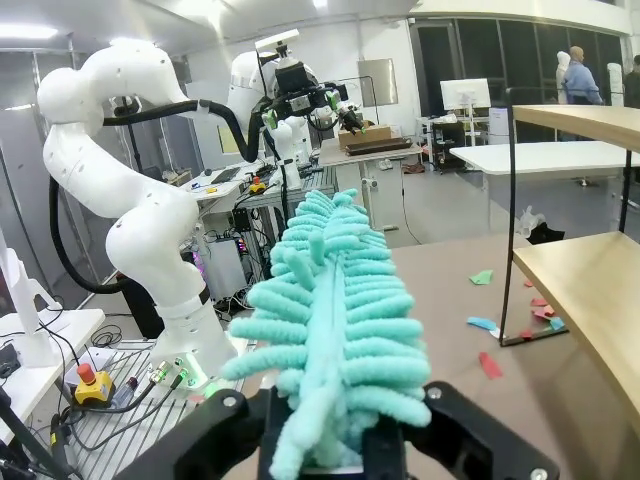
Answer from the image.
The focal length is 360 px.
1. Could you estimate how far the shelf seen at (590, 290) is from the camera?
30.2 cm.
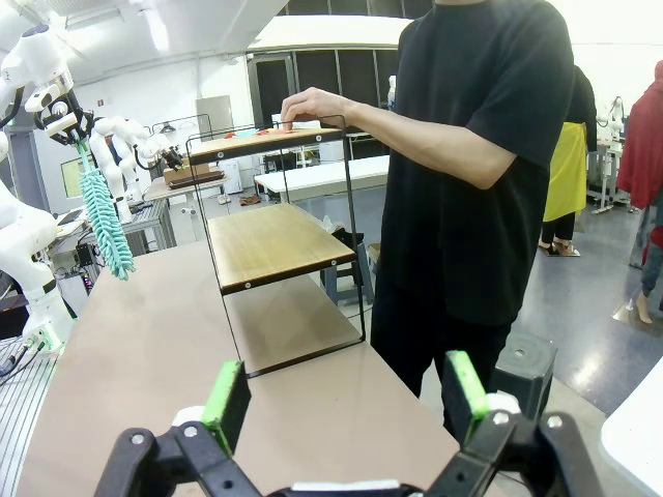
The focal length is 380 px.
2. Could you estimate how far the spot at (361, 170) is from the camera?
220.9 cm.
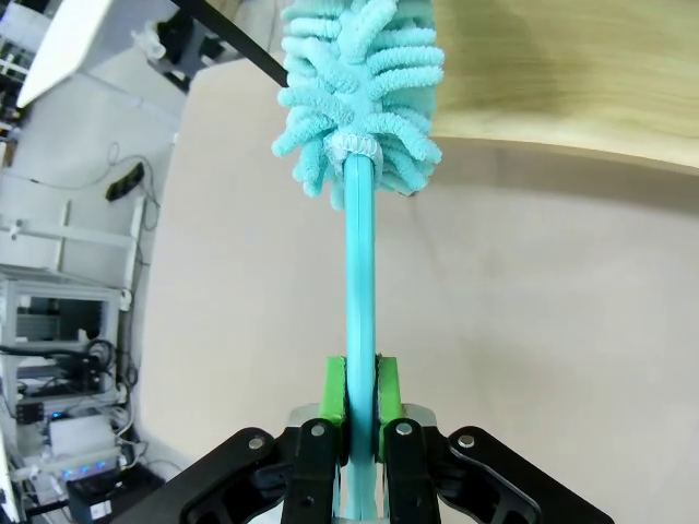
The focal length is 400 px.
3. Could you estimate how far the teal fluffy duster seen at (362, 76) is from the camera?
12.6 cm.
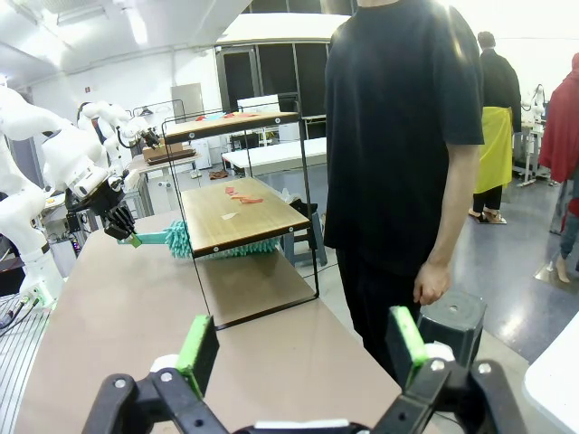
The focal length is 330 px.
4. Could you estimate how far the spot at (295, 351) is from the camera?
48.7 cm.
